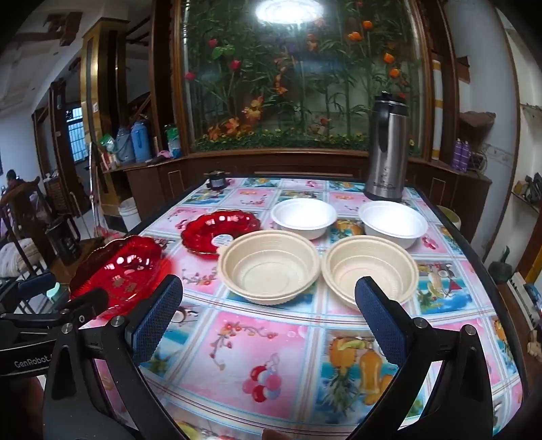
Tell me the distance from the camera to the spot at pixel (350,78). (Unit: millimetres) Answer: 1010 millimeters.
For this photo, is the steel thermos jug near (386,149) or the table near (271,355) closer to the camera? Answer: The table.
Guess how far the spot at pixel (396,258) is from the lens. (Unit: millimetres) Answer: 282 millimeters.
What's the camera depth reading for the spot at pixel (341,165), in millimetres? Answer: 1231 millimeters.
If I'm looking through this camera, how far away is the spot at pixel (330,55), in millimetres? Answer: 948 millimeters.
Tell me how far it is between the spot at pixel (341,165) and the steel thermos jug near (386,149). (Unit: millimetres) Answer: 831 millimeters.
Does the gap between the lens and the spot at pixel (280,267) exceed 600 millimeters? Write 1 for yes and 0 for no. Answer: 0
